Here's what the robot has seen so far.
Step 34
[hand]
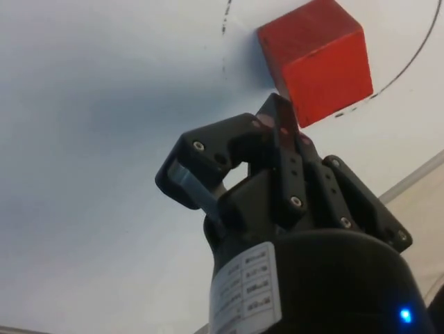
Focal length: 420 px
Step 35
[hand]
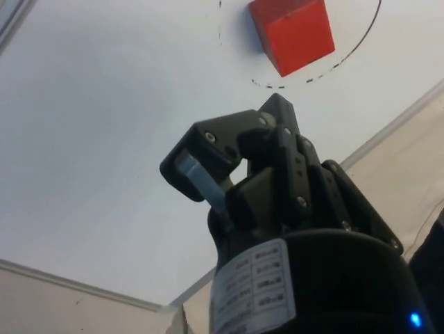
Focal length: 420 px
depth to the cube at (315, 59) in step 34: 0.244 m
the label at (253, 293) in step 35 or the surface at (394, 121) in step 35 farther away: the surface at (394, 121) in step 35
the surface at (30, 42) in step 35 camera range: 0.353 m
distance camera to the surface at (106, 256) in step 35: 0.543 m
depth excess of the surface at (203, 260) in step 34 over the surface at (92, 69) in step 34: 0.176 m
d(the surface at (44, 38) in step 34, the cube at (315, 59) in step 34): 0.162 m
